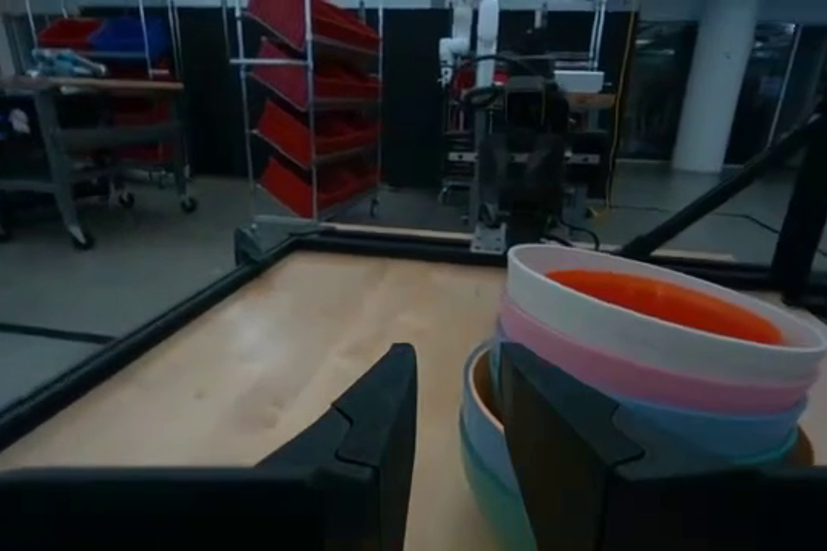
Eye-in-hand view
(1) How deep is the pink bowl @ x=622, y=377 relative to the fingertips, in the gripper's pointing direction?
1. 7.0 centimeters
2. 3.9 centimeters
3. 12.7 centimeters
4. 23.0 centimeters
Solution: 1.
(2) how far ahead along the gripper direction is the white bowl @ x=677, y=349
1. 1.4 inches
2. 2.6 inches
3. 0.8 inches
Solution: 2.
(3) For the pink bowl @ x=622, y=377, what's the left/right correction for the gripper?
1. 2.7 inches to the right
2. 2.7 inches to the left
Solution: 1.
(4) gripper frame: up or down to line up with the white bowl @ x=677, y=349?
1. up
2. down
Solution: 2.
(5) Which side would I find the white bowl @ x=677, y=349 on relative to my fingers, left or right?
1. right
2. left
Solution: 1.
